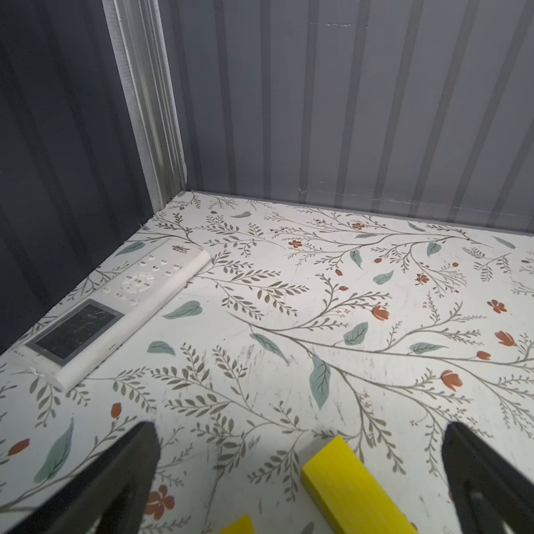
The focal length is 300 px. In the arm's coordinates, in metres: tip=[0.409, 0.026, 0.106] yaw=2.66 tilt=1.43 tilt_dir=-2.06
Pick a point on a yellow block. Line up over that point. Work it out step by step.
Yellow block: at (357, 507)
Where the gripper would land: below the picture
Gap right in the picture: about 0.035 m
Gap up in the picture: about 0.009 m
Picture right, in the arm's axes = (cos(yaw), sin(yaw)) = (cos(2.66), sin(2.66)) = (-0.886, 0.463)
Picture up, in the arm's axes = (-sin(yaw), cos(yaw)) = (-0.463, -0.886)
Move = gap right * picture right + gap up * picture up = 0.035 * (-0.886, 0.463) + 0.009 * (-0.463, -0.886) = (-0.035, 0.008) m
New position = tip + move = (0.409, 0.026) + (-0.035, 0.008) = (0.374, 0.034) m
Length of the move = sqrt((-0.035)^2 + 0.008^2) = 0.036 m
Already lined up (within 0.02 m)? 0.036 >= 0.02, so no
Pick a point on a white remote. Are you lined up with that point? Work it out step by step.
White remote: at (81, 338)
Where the gripper would land: below the picture
Gap right in the picture: about -0.151 m
Gap up in the picture: about 0.098 m
Picture right, in the arm's axes = (cos(yaw), sin(yaw)) = (cos(2.66), sin(2.66)) = (-0.886, 0.463)
Picture up, in the arm's axes = (-sin(yaw), cos(yaw)) = (-0.463, -0.886)
Move = gap right * picture right + gap up * picture up = -0.151 * (-0.886, 0.463) + 0.098 * (-0.463, -0.886) = (0.088, -0.157) m
New position = tip + move = (0.409, 0.026) + (0.088, -0.157) = (0.497, -0.131) m
Length of the move = sqrt(0.088^2 + (-0.157)^2) = 0.180 m
Lined up (within 0.02 m)? 0.180 >= 0.02, so no
